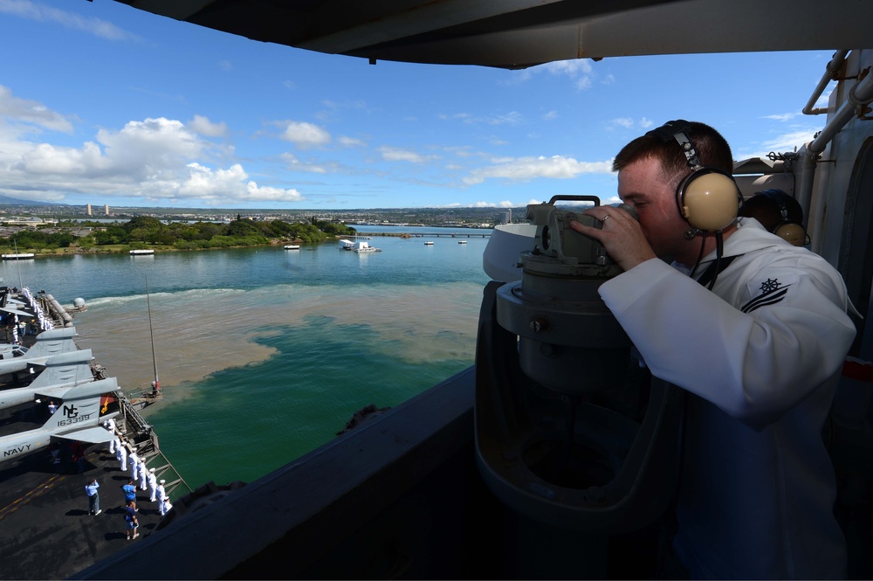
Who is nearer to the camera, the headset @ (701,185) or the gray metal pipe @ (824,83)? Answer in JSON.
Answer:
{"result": "headset"}
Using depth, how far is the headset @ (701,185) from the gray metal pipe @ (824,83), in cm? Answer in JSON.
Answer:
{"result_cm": 178.5}
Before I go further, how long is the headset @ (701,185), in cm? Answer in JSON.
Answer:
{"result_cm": 21.7}
